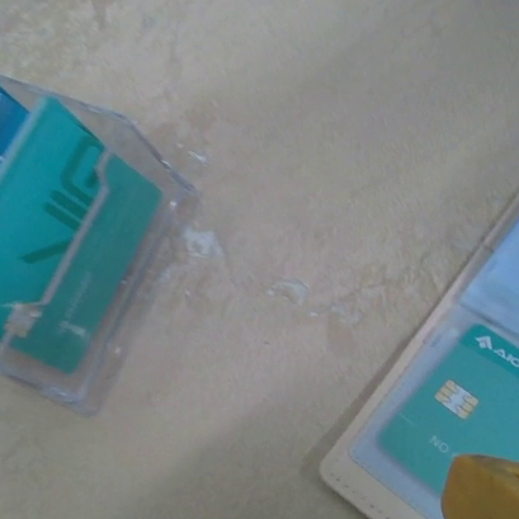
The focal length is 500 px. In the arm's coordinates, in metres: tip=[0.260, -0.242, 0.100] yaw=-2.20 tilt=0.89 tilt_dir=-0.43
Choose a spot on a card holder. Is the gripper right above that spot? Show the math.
Card holder: pixel (496, 377)
Where the gripper would land: (250, 497)
Gap right in the image ≈ 0.082 m
Gap up in the image ≈ 0.035 m
Image right, in the arm's axes = (cos(yaw), sin(yaw)) = (cos(-2.20), sin(-2.20)) = (-0.589, -0.808)
Image up, in the arm's axes = (-sin(yaw), cos(yaw)) = (0.808, -0.589)
Move = gap right * image right + gap up * image up = 0.082 * (-0.589, -0.808) + 0.035 * (0.808, -0.589) = (-0.020, -0.087) m
New position = tip + move = (0.260, -0.242) + (-0.020, -0.087) = (0.240, -0.329) m
Length of the move = sqrt((-0.020)^2 + (-0.087)^2) = 0.089 m
Lined up (within 0.02 m)? 0.089 >= 0.02, so no
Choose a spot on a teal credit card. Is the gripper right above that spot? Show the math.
Teal credit card: pixel (9, 250)
Where the gripper would land: (250, 497)
Gap right in the image ≈ -0.078 m
Gap up in the image ≈ 0.082 m
Image right, in the arm's axes = (cos(yaw), sin(yaw)) = (cos(-2.20), sin(-2.20)) = (-0.589, -0.808)
Image up, in the arm's axes = (-sin(yaw), cos(yaw)) = (0.808, -0.589)
Move = gap right * image right + gap up * image up = -0.078 * (-0.589, -0.808) + 0.082 * (0.808, -0.589) = (0.112, 0.015) m
New position = tip + move = (0.260, -0.242) + (0.112, 0.015) = (0.372, -0.227) m
Length of the move = sqrt(0.112^2 + 0.015^2) = 0.113 m
Lined up (within 0.02 m)? 0.113 >= 0.02, so no
